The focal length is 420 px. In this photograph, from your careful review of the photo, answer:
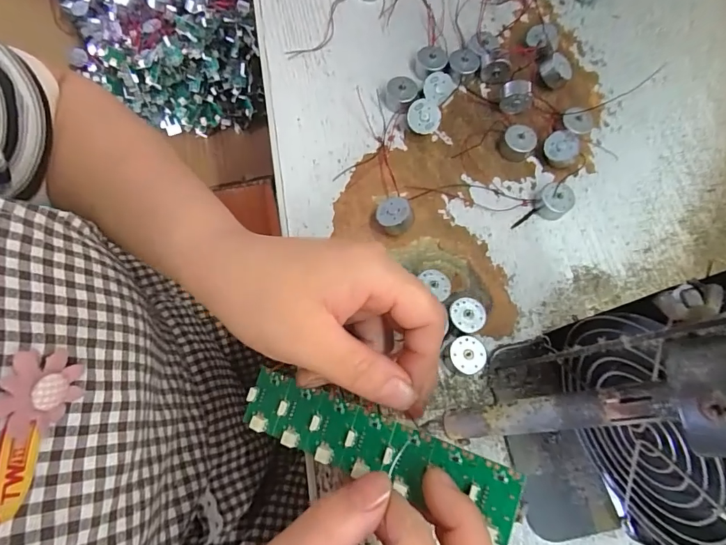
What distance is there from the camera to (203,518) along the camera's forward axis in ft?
1.044

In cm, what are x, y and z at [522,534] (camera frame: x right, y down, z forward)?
(9.0, 14.7, 23.5)

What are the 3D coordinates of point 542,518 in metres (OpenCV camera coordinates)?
(0.102, 0.140, 0.238)

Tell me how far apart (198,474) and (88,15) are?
0.638m

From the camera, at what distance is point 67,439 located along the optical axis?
0.616ft

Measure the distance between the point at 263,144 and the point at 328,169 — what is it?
28.0 cm

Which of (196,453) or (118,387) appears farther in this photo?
(196,453)

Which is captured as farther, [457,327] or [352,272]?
[457,327]

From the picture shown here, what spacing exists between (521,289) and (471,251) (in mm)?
42

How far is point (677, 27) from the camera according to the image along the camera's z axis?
36.7cm

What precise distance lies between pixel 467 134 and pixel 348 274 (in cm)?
19.7

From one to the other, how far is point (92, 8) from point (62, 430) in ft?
2.099

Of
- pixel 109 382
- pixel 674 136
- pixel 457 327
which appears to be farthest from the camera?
pixel 674 136

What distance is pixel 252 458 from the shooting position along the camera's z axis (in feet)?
1.251

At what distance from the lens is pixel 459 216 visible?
29.8cm

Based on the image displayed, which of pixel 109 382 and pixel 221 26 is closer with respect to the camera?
pixel 109 382

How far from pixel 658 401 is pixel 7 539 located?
24.2 centimetres

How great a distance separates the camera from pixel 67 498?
183 millimetres

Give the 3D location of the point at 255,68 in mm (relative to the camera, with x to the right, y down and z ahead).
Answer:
(-129, -244, 499)

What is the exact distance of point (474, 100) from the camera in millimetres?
330

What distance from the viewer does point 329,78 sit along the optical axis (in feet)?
1.087

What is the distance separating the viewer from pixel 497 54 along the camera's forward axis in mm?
311

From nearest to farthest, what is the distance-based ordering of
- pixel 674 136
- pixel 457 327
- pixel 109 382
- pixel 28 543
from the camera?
pixel 28 543
pixel 109 382
pixel 457 327
pixel 674 136
